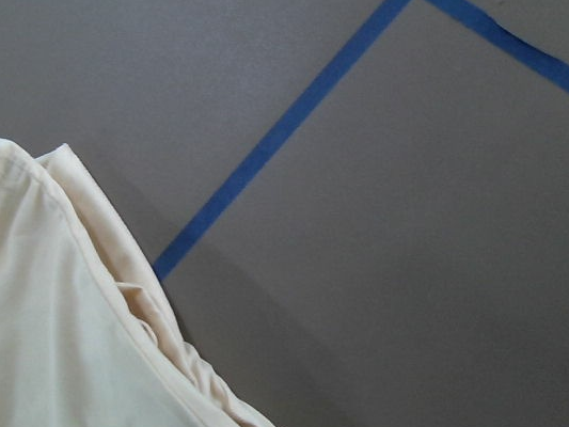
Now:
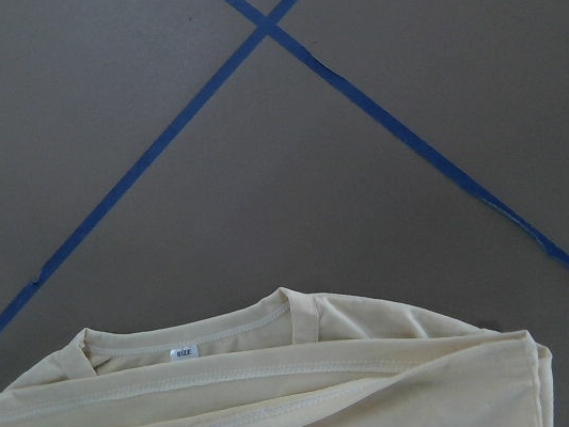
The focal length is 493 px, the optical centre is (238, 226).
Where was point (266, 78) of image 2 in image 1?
[417, 65]
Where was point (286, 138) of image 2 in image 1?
[457, 163]
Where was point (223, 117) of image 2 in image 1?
[346, 131]
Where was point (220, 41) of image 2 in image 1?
[337, 9]
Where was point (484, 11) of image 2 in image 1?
out of view
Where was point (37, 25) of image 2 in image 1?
[64, 4]
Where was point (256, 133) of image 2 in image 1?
[403, 156]
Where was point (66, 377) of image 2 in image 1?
out of view
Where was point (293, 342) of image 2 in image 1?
out of view
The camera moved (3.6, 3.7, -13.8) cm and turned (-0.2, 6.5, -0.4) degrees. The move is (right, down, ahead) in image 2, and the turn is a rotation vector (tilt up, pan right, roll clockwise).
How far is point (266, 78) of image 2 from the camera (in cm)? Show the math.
Match in image 1: (417, 65)
Lens distortion: small
Corrected for the turn = (417, 65) rotated by (0.2, -6.5, 0.4) degrees = (357, 70)
Parallax in x = 357 - 266 = 91 px
Pixels from centre = 357 - 238 = 119 px
Depth = (focal length * move right - pixels from centre * move ahead) / parallax = (493 * 3.6 - 119 * (-13.8)) / 91 = (1774.8 - (-1642.2)) / 91 = 3417 / 91 = 37.5 cm
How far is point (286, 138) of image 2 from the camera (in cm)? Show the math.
Match in image 1: (457, 163)
Lens distortion: small
Corrected for the turn = (457, 163) rotated by (0.2, -6.5, 0.4) degrees = (393, 165)
Parallax in x = 393 - 286 = 107 px
Pixels from centre = 393 - 238 = 155 px
Depth = (focal length * move right - pixels from centre * move ahead) / parallax = (493 * 3.6 - 155 * (-13.8)) / 107 = (1774.8 - (-2139)) / 107 = 3913.8 / 107 = 36.6 cm
